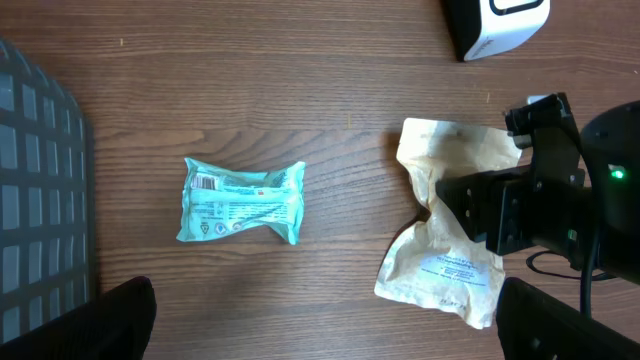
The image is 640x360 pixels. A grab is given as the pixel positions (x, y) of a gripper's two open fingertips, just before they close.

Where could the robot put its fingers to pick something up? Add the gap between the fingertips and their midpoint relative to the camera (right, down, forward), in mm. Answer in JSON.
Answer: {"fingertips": [[246, 244], [253, 164]], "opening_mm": 85, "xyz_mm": [-76, 24, 343]}

